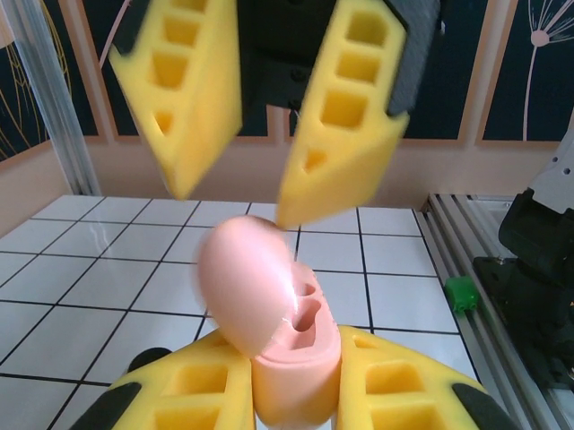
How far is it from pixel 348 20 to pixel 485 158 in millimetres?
667

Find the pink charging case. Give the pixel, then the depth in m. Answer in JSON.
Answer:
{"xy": [300, 358], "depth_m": 0.069}

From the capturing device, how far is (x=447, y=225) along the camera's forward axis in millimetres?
601

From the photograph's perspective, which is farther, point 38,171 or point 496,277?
point 38,171

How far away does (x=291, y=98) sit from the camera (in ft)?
0.50

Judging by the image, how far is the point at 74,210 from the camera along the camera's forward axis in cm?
67.1

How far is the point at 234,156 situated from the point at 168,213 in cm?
17.2

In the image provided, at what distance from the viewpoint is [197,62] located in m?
0.09

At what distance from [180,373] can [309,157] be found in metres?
0.06

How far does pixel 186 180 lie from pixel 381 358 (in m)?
0.07

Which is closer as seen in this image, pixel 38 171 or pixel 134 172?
pixel 38 171

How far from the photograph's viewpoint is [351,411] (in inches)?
2.28

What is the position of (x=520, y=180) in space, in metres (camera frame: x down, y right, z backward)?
(-0.069, 0.447, -0.668)

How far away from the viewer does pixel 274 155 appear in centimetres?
70.0

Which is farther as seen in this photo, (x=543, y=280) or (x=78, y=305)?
(x=78, y=305)

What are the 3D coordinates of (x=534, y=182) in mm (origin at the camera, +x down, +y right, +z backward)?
(-35, 253, -355)

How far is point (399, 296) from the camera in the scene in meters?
0.46

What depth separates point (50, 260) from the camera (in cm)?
53.5
